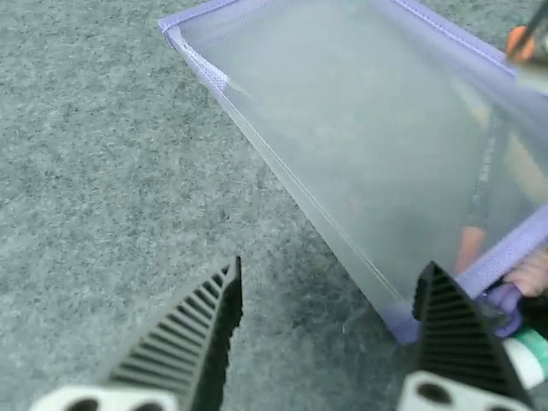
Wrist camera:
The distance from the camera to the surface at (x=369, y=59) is 23.8cm.
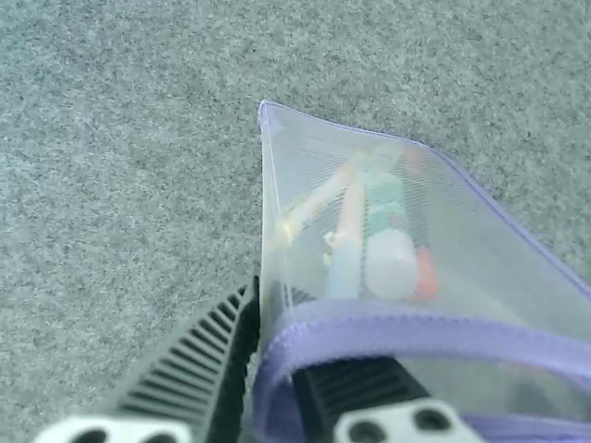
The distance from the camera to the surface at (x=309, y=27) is 29.2cm.
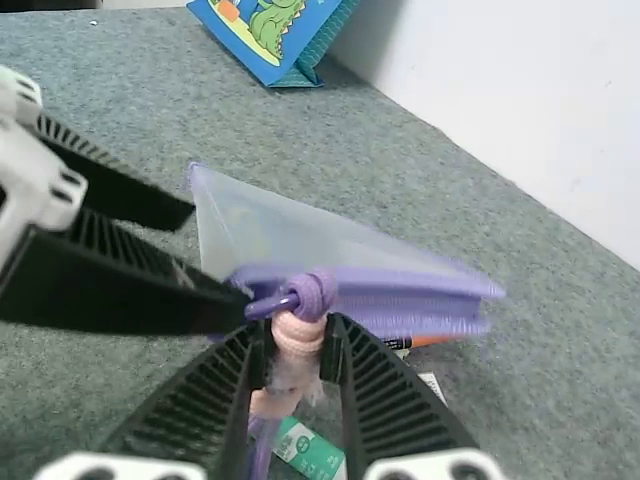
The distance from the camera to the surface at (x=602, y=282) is 40.5cm.
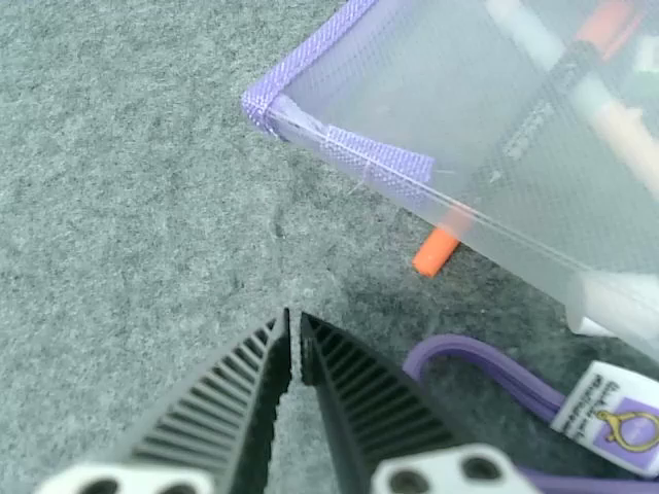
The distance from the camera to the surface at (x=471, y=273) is 16.6cm.
